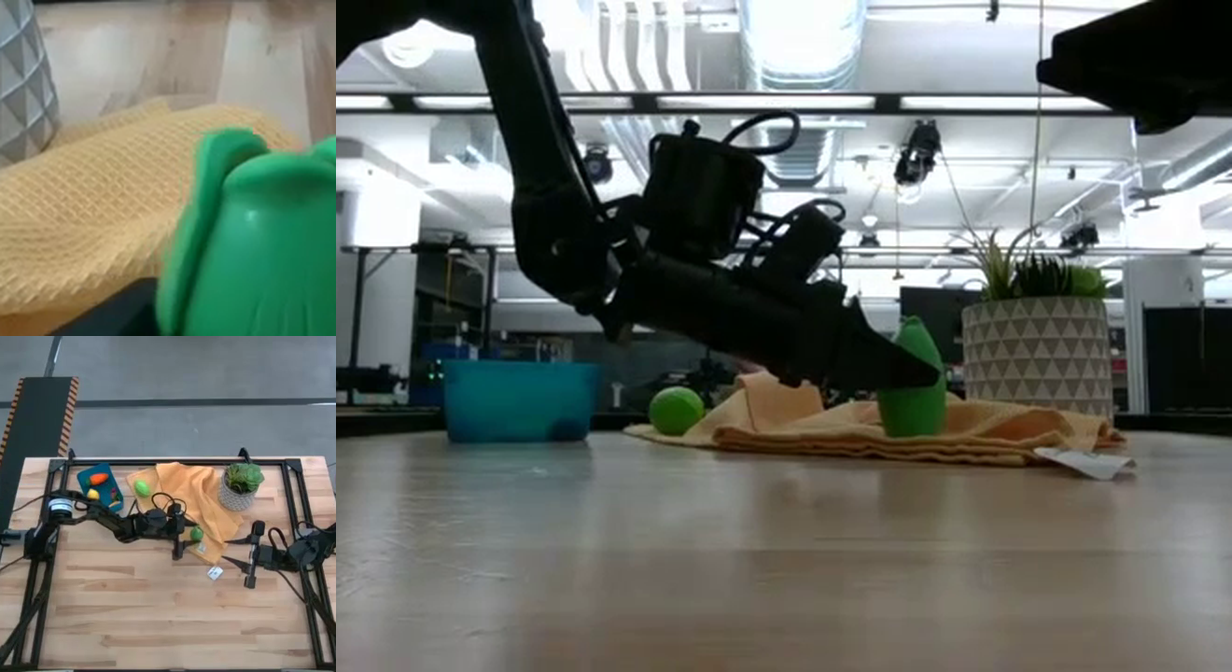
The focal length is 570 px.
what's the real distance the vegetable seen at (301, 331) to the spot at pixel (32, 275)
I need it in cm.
around 9.2 cm
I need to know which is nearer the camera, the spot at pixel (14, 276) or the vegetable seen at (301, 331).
the vegetable seen at (301, 331)
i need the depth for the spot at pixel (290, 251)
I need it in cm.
around 8.0 cm
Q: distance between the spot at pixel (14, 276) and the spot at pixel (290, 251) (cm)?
around 9.4 cm
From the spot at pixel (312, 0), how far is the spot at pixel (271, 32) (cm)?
around 6.0 cm
